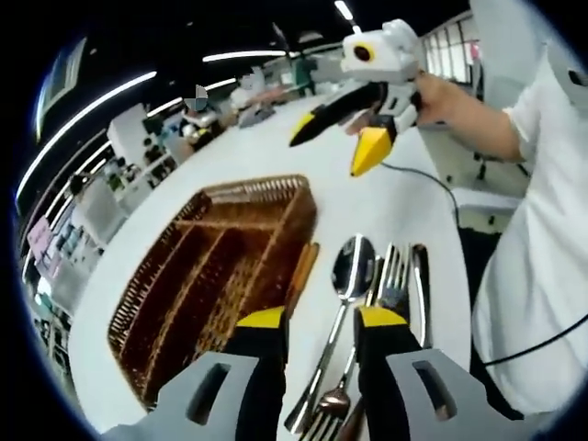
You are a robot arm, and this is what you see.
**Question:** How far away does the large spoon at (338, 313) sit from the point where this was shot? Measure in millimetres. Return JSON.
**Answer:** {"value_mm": 198}

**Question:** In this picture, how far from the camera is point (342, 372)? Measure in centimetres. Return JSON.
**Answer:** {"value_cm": 14.0}

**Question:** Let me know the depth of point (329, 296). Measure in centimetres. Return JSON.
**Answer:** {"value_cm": 22.1}

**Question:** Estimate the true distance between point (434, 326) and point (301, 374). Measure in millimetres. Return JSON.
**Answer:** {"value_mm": 138}

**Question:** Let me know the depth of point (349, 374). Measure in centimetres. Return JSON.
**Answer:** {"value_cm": 13.7}

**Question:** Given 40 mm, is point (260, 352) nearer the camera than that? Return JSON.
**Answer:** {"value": false}

